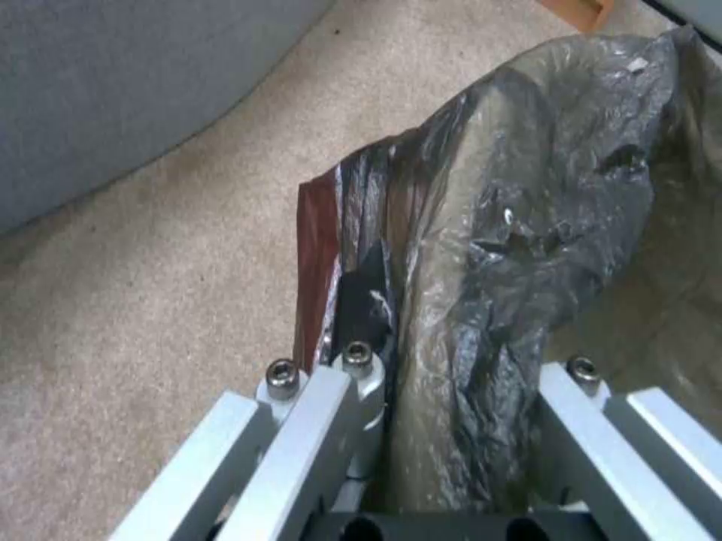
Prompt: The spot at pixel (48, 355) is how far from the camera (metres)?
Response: ~0.347 metres

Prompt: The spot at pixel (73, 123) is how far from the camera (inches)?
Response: ~14.0 inches

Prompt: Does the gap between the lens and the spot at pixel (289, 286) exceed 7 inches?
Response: yes

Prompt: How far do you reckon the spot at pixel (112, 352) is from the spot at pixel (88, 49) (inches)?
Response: ~8.3 inches

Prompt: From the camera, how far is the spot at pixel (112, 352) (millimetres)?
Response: ~360 millimetres

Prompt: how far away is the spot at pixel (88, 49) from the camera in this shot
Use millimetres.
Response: ~323 millimetres

